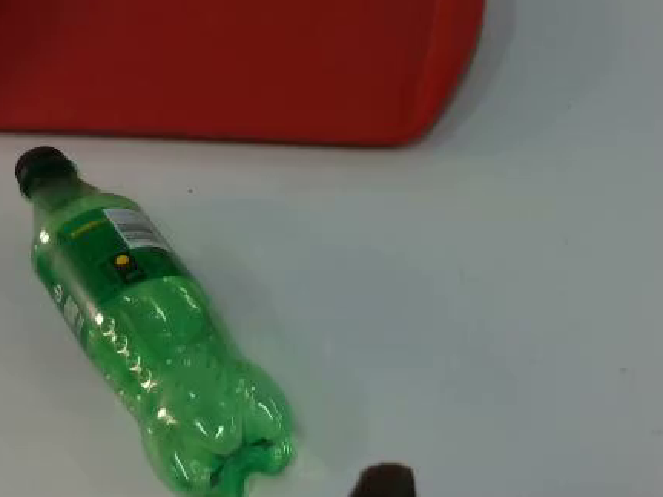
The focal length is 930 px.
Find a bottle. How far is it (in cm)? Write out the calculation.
Pixel: (214, 418)
Edges: (91, 359), (194, 280)
Size in pixels = sqrt((194 - 91)**2 + (359 - 280)**2) = 130 px
Actual size ~ 5.8 cm
Depth = focal length * actual size / size in pixels = 930 * 5.8 / 130 = 41.5 cm
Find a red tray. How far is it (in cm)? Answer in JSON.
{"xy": [292, 23], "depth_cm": 65.4}
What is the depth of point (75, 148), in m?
0.585
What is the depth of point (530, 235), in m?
0.521
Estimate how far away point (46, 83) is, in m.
0.621
